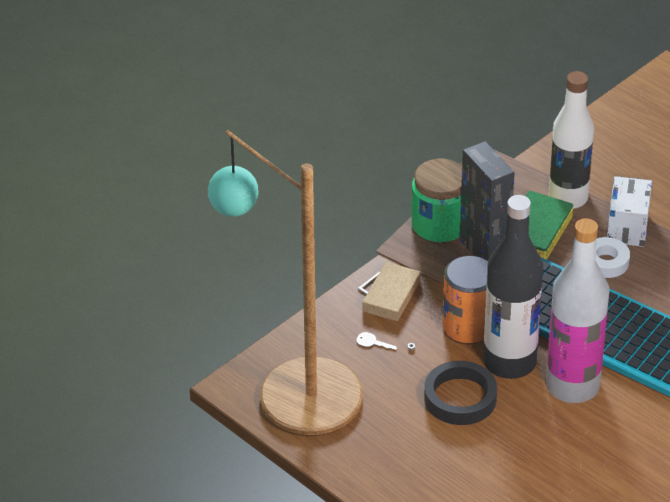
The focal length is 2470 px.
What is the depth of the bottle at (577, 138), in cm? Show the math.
Actual span ≈ 5.8 cm
Opposite edges: (553, 137), (592, 140)
Apparent span = √((592 - 553)² + (140 - 137)²) = 39 px
Distance from the camera = focal length × actual span / apparent span = 2470 × 5.8 / 39 = 367.3 cm
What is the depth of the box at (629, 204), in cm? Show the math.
Actual span ≈ 9.8 cm
Opposite edges: (625, 243), (632, 178)
Apparent span = √((632 - 625)² + (243 - 178)²) = 65 px
Distance from the camera = focal length × actual span / apparent span = 2470 × 9.8 / 65 = 372.4 cm
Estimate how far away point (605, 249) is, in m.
3.64
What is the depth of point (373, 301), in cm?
355.7
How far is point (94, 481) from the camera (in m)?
4.34
